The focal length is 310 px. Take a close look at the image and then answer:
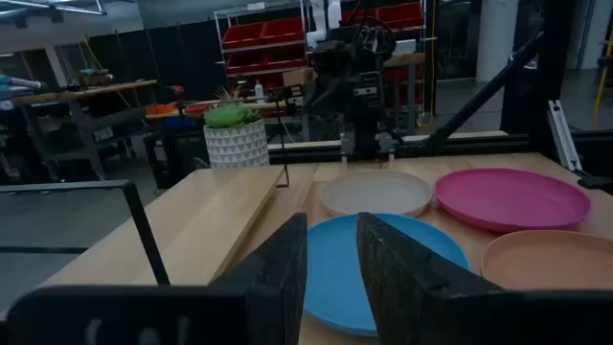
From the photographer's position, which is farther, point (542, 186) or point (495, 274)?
point (542, 186)

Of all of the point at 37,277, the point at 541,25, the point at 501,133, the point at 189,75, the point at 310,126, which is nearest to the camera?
the point at 541,25

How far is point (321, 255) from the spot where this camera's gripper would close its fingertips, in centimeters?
29.3

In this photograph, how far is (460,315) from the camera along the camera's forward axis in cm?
4.8

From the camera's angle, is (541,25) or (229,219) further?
(541,25)

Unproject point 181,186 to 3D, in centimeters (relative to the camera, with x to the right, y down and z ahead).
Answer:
(-23.6, 2.1, 57.5)

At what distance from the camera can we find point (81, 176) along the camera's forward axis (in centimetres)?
346.8

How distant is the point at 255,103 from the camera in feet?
9.074

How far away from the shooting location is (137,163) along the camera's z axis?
386.9cm

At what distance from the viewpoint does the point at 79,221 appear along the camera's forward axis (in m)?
2.520

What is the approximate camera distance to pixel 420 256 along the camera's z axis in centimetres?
7.2

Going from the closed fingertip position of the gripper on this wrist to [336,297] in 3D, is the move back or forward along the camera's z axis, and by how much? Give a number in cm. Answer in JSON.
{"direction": "forward", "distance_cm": 21.3}

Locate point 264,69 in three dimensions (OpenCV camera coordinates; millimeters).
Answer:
(-510, -1229, 3603)

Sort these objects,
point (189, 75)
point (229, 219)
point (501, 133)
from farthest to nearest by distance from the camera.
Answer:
point (189, 75) → point (501, 133) → point (229, 219)

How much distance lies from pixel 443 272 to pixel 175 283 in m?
0.308

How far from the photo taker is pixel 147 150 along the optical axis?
2.955 meters

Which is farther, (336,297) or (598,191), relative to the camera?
(598,191)

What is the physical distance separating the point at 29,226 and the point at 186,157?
135.8 centimetres

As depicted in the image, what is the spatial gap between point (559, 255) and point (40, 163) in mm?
4238

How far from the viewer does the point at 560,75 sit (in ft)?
1.988

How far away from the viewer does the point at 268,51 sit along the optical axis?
363.7 cm

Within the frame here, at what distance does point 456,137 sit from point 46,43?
18.480ft

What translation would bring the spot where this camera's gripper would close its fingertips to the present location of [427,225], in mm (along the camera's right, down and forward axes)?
(138, 44, 277)

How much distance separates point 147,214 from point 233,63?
3.629 metres

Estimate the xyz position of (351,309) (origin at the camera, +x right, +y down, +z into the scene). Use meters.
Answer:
(0.042, 0.133, 0.306)

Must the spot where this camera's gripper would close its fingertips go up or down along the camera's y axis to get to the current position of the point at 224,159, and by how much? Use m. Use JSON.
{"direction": "up", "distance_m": 0.052}

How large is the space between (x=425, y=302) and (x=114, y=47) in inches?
203.90
